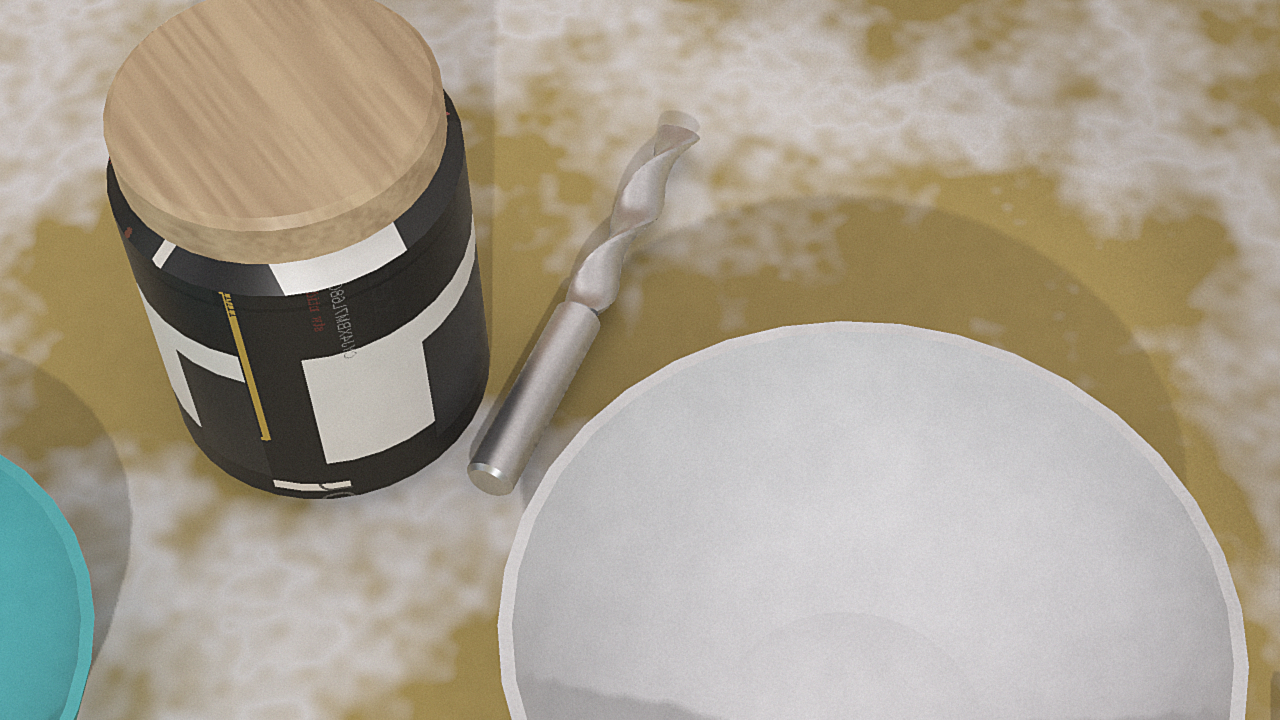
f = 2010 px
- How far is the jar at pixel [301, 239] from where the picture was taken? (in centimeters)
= 42.8
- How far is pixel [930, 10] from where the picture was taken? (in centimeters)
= 61.2
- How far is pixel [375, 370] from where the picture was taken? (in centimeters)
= 46.7
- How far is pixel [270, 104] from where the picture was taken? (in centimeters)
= 44.3
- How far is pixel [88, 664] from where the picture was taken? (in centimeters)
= 44.4
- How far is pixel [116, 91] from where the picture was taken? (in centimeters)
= 44.6
